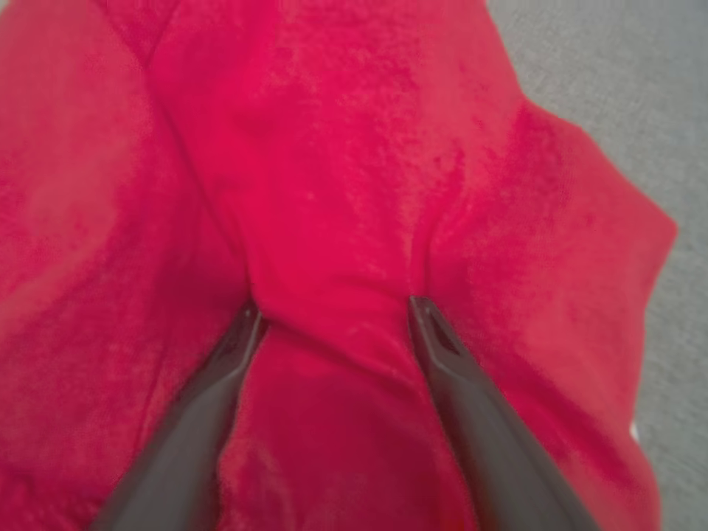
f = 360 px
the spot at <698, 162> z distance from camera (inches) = 4.7
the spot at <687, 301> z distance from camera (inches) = 3.9
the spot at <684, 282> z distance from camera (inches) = 4.0
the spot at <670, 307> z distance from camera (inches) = 3.9
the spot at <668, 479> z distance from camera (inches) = 3.3
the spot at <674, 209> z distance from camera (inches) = 4.4
